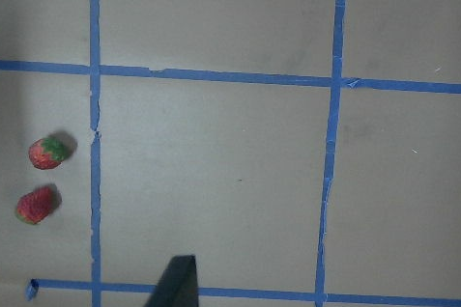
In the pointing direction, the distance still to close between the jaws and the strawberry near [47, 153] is 10.8 in.
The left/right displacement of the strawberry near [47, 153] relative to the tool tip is 10.2 in left.
